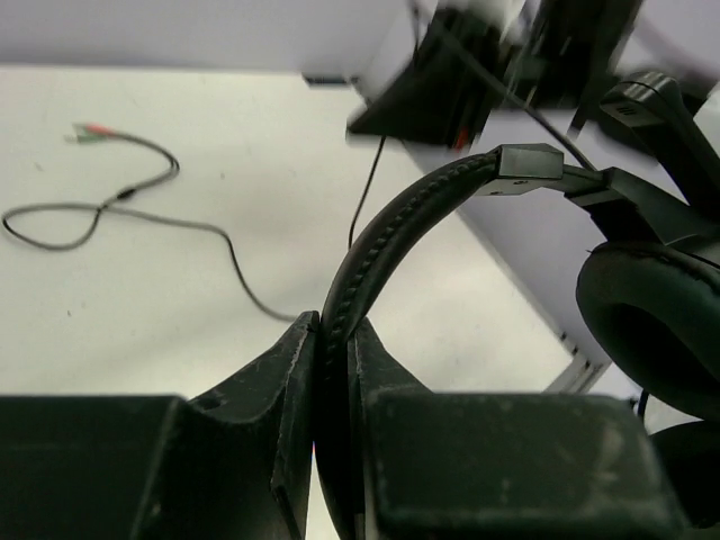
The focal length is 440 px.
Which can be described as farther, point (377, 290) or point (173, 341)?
point (173, 341)

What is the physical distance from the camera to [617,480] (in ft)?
0.101

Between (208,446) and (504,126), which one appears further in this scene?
(504,126)

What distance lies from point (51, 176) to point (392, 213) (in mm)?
502

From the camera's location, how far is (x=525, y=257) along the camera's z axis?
31.87 inches

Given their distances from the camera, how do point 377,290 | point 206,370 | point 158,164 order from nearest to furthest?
point 377,290 → point 206,370 → point 158,164

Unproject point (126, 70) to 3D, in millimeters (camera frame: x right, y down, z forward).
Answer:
(-322, -292, 626)

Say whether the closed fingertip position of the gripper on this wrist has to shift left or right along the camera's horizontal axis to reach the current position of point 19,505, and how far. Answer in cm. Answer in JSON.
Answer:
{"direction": "left", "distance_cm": 1.8}

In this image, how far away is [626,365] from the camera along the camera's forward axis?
16.8 centimetres

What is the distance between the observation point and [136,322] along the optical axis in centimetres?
43.7

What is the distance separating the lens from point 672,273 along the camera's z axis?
13.9 cm

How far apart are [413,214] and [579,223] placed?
709 mm

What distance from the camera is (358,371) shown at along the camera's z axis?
9.4 centimetres

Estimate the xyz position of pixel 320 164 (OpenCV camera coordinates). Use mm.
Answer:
(-50, -175, 707)

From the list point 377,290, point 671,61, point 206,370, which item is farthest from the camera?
point 671,61

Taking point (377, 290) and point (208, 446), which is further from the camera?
point (377, 290)

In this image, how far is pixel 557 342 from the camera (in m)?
0.730

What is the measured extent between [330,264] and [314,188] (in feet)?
0.460

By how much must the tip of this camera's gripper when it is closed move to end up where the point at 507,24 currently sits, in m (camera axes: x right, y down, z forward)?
(0.115, -0.193, 0.158)

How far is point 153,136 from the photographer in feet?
1.907

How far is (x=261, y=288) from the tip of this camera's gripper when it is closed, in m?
0.391

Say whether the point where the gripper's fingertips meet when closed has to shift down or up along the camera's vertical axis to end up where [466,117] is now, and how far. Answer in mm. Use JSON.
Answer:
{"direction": "up", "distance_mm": 139}

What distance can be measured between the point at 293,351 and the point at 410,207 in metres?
0.052

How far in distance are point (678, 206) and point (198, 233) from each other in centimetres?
48.3

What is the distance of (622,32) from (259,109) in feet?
1.743

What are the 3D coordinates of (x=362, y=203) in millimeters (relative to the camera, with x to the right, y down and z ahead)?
(18, -113, 700)

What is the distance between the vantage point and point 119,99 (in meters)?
0.588
